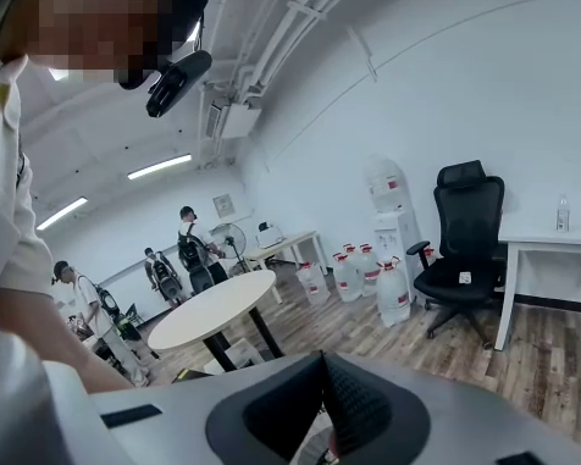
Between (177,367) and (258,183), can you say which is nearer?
(177,367)

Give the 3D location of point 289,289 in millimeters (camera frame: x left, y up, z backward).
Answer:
(27, -1016, -3141)

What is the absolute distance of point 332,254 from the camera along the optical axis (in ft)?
9.908

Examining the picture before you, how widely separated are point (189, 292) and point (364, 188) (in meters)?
5.484

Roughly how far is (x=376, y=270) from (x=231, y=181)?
5.350 meters

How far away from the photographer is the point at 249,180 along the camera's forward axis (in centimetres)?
533.7

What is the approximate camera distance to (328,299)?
7.493 feet

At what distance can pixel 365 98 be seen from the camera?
1.645m

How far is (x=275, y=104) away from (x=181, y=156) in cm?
224.0

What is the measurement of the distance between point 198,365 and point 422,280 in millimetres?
2669

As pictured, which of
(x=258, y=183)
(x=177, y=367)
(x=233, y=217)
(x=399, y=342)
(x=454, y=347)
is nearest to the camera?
(x=454, y=347)

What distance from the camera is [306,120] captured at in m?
2.550

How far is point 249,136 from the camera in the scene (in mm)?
4424

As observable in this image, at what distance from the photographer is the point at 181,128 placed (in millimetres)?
3659

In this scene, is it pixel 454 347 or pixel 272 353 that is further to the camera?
pixel 272 353

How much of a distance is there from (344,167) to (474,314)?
2.098 metres

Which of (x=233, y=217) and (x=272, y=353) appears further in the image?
(x=233, y=217)

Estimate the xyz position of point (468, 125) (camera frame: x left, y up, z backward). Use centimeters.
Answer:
(-129.4, 89.3, -91.8)

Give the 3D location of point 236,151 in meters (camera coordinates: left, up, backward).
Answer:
(1.695, 2.480, -5.493)

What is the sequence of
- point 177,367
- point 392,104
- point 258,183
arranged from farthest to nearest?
point 258,183, point 177,367, point 392,104

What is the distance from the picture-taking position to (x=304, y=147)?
109.77 inches

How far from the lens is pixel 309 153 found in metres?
2.733

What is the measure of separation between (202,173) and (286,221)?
3.379 m
